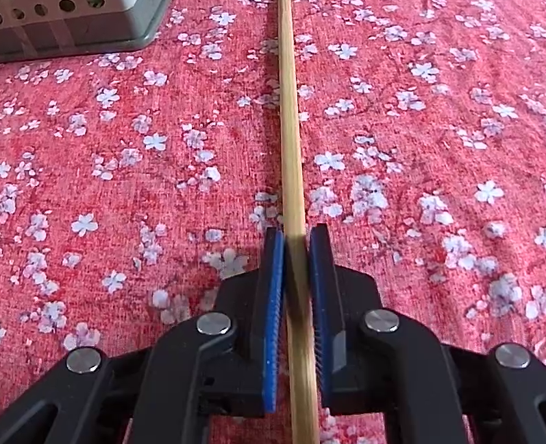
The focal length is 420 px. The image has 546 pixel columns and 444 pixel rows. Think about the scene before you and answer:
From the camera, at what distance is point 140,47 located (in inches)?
7.72

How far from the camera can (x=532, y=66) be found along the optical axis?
16.5 centimetres

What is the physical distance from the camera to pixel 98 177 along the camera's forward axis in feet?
0.517

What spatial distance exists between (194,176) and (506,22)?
0.178 metres

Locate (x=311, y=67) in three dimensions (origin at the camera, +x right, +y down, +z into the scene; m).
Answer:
(0.017, -0.067, 0.176)

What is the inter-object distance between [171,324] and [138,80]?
0.116 m

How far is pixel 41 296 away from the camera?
0.442 feet

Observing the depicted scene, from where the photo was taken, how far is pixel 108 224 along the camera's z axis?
14.6cm

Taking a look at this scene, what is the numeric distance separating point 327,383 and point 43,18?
21.6 cm

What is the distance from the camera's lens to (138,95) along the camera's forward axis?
0.589 feet

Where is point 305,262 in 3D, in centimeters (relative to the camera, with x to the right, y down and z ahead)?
(1.0, 1.2, 12.7)

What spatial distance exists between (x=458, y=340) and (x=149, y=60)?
18.0cm

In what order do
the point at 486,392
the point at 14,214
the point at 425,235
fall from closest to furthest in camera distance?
the point at 486,392 < the point at 425,235 < the point at 14,214

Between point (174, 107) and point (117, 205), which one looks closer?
point (117, 205)

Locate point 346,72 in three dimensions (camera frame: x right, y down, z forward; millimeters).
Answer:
(32, -64, 173)

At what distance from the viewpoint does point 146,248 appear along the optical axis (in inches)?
5.53

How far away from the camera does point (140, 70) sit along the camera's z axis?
0.188m

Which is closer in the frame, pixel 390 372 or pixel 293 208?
pixel 390 372

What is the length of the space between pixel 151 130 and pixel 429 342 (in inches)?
5.35

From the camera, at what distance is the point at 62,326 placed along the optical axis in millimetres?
129

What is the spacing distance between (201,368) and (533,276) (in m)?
0.108

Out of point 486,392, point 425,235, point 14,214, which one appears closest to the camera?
point 486,392

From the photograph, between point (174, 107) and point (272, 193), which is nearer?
point (272, 193)
